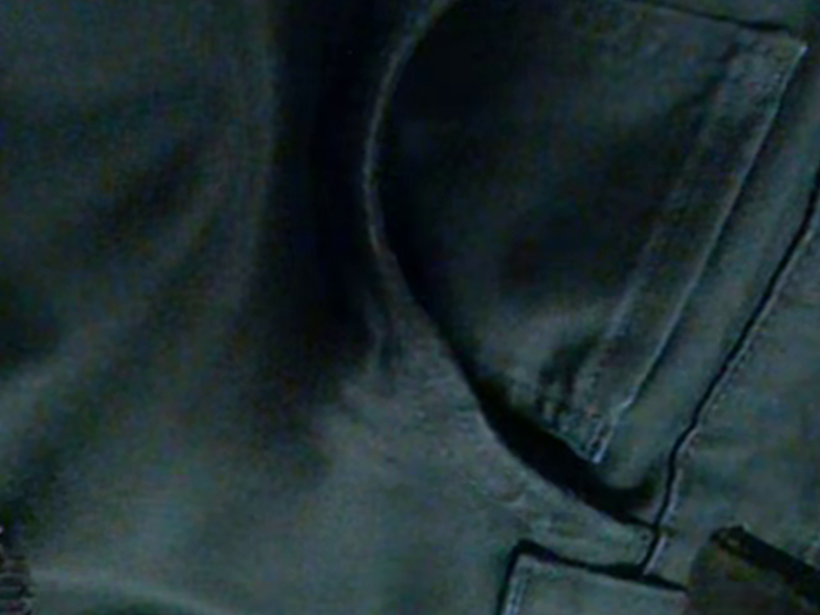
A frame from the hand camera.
Along the tool axis, the pocket at pixel <584, 239> sits beyond the tool tip by 1.9 inches.
To bring the tool in line with the pocket at pixel <584, 239>, nudge it right.
